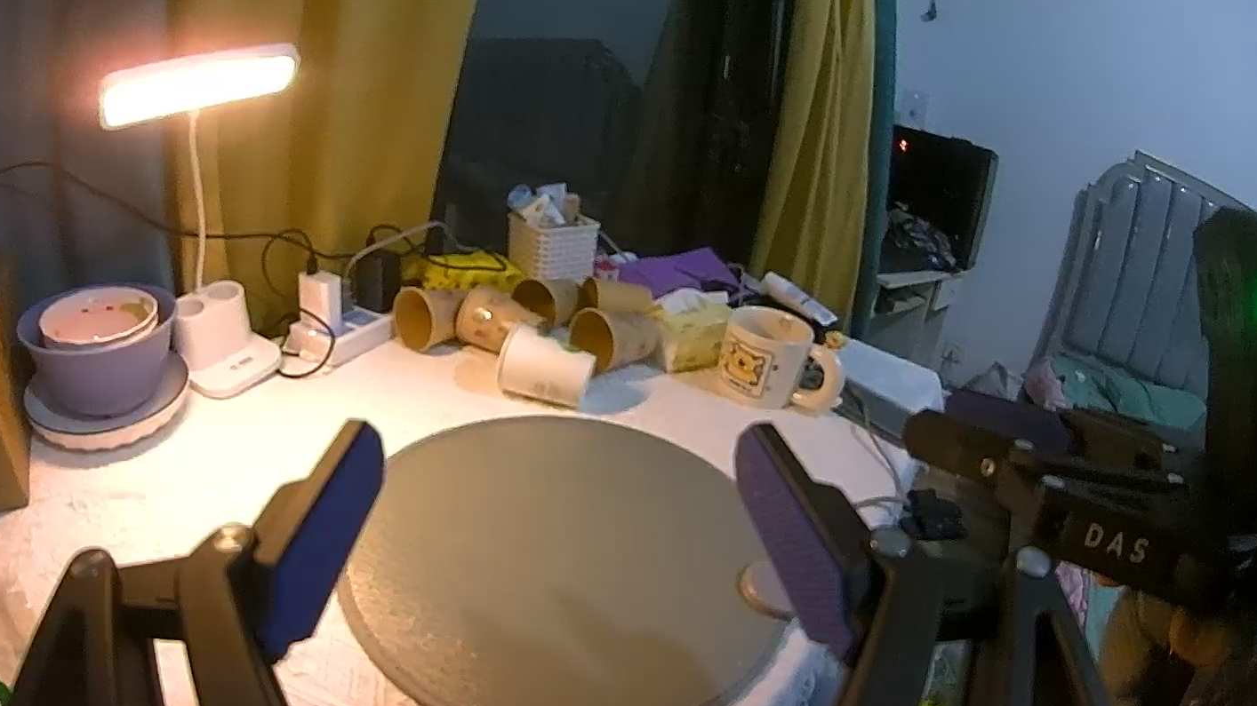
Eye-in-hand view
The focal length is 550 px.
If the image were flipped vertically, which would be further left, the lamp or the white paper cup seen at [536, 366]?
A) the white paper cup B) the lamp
B) the lamp
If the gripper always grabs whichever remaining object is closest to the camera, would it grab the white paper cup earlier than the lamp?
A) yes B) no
B) no
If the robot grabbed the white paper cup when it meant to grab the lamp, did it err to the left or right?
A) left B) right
B) right
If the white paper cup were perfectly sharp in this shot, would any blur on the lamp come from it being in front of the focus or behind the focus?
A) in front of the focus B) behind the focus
A) in front of the focus
